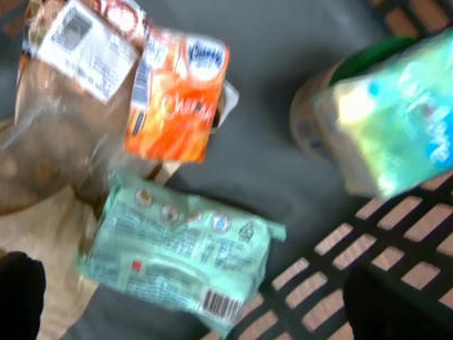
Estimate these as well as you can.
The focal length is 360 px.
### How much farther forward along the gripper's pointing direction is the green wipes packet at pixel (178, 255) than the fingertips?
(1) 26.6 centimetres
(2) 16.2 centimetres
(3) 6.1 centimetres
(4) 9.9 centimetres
(4) 9.9 centimetres

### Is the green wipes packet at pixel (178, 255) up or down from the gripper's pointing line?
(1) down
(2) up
(1) down

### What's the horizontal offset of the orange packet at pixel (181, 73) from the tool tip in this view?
0.5 centimetres to the left

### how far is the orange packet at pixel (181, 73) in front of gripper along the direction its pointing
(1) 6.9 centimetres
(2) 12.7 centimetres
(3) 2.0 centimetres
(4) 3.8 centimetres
(2) 12.7 centimetres

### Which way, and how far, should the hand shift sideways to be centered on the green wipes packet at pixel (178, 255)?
0.7 centimetres to the left

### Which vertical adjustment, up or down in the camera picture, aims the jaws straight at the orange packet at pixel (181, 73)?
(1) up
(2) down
(1) up

